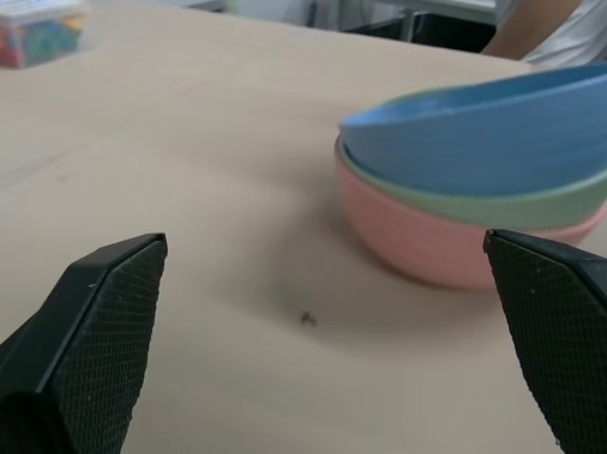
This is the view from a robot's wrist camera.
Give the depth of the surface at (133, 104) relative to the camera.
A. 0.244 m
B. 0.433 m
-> B
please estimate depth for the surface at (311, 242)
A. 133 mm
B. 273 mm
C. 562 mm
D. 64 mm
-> B
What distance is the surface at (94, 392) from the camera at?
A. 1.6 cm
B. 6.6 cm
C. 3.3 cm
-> B
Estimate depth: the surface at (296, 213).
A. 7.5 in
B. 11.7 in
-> B
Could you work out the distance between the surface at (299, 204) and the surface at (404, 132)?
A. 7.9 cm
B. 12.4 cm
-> B
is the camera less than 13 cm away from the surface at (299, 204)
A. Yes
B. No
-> B
